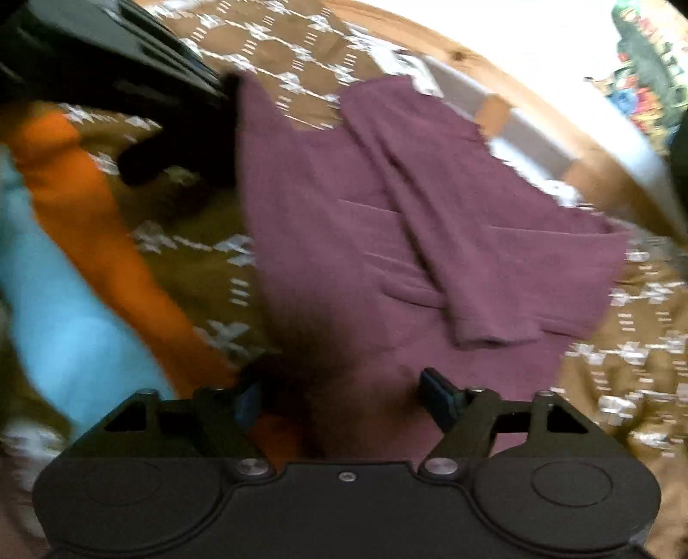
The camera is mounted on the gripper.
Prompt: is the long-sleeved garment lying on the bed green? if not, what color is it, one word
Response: Purple

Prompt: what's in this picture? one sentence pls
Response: A black gripper is over a patterned bedspread with a garment spread out on it and other cloth off to the left.

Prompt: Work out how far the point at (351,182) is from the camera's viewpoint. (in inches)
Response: 12.0 inches

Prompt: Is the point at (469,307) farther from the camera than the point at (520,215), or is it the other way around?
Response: The point at (520,215)

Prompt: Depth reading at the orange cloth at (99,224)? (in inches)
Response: 7.0 inches

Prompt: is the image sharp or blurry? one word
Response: Blurry

